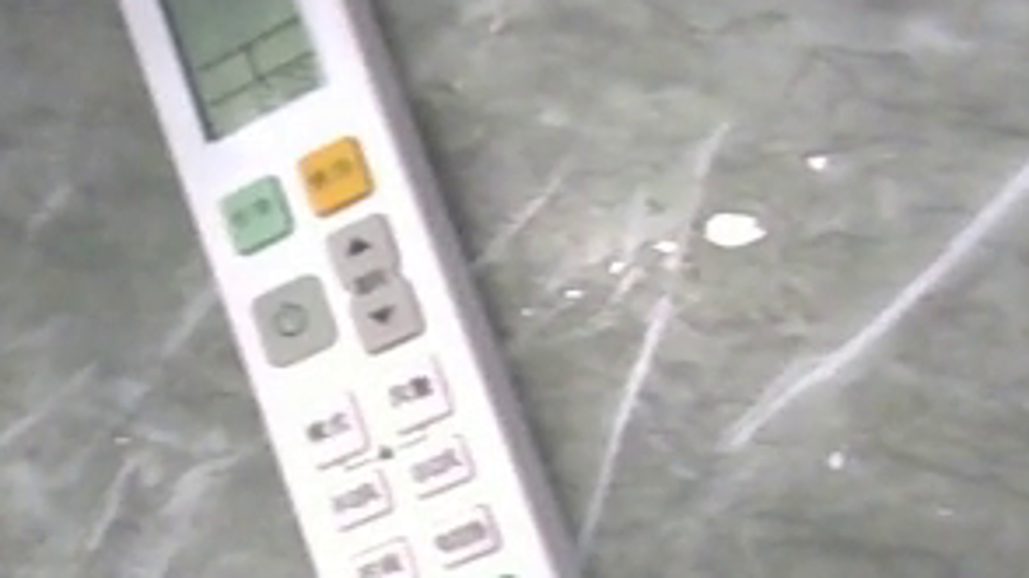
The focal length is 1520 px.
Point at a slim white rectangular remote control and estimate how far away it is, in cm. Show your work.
Pixel: (341, 271)
Edges: (241, 360), (471, 277)
Size in the image = √((471 - 241)² + (360 - 277)²) = 245 px
Real size ≈ 3.8 cm
Depth = focal length · real size / size in the image = 1520 · 3.8 / 245 = 23.6 cm
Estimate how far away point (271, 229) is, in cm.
23.5
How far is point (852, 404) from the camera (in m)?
0.223
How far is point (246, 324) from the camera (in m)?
0.237
